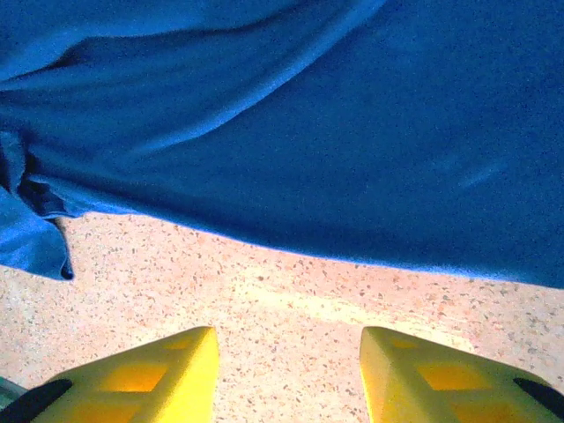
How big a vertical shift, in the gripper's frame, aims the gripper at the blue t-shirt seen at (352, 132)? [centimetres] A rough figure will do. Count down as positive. -3
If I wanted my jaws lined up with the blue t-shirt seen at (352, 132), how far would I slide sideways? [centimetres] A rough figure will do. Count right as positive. 3
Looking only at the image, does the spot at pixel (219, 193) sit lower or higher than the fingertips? higher
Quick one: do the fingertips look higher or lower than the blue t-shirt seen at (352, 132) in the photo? lower
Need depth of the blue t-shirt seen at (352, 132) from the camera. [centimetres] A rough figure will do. 17
